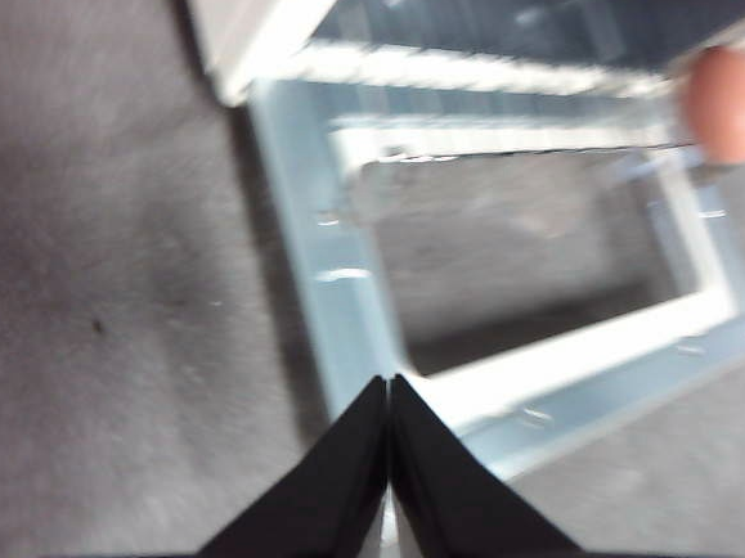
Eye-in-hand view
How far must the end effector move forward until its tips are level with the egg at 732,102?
It's 21.4 centimeters.
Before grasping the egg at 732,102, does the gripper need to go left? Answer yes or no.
No
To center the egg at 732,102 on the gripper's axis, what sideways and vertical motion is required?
It's 18.1 centimeters right and 3.6 centimeters up in the gripper's frame.
